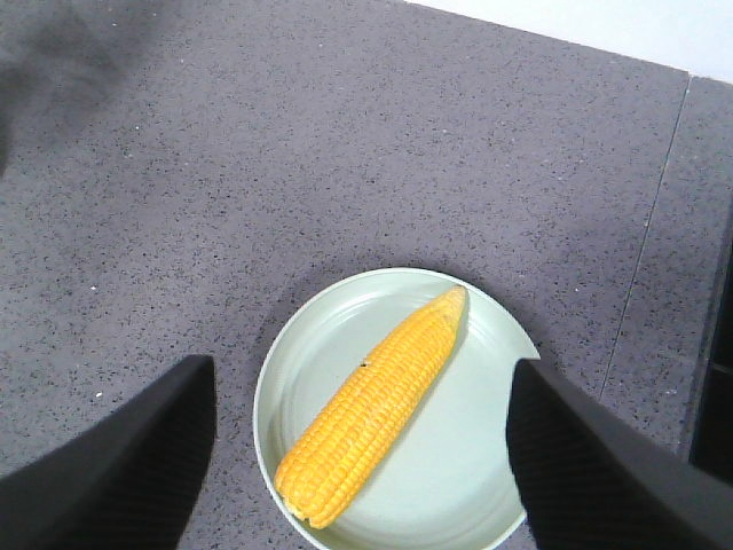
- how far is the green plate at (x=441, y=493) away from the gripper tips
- 26.3 cm
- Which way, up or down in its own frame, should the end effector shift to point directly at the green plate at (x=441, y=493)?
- down
